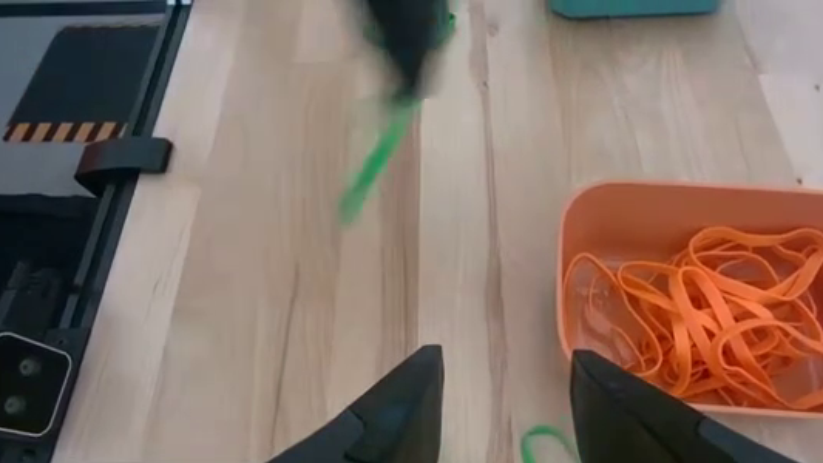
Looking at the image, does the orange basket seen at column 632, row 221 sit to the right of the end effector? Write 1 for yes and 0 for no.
1

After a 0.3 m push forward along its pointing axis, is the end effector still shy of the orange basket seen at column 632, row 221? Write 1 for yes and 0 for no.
0

